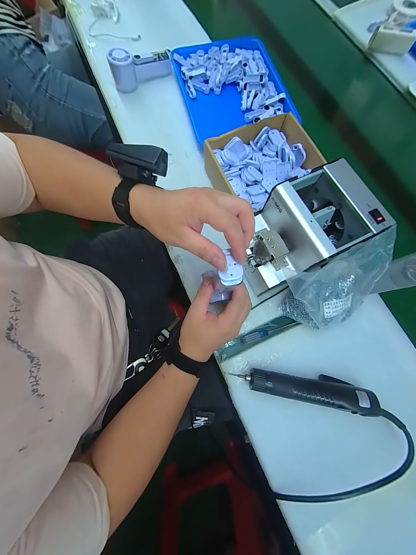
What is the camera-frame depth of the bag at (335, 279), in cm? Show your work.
Edges: (280, 309), (393, 252)
True span across the line of sight ~ 20.4 cm
Span in pixels = sqrt((393 - 280)**2 + (309 - 252)**2) = 127 px
Focal length ~ 190 px
Depth = focal length * true span / span in pixels = 190 * 20.4 / 127 = 30.5 cm
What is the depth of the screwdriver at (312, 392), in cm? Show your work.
Edges: (226, 373), (381, 408)
True span across the line of sight ~ 26.4 cm
Span in pixels = sqrt((381 - 226)**2 + (408 - 373)**2) = 159 px
Depth = focal length * true span / span in pixels = 190 * 26.4 / 159 = 31.5 cm
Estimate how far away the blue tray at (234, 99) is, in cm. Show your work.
Edges: (183, 98), (278, 74)
True span across the line of sight ~ 25.3 cm
Span in pixels = sqrt((278 - 183)**2 + (98 - 74)**2) = 98 px
Depth = focal length * true span / span in pixels = 190 * 25.3 / 98 = 49.1 cm
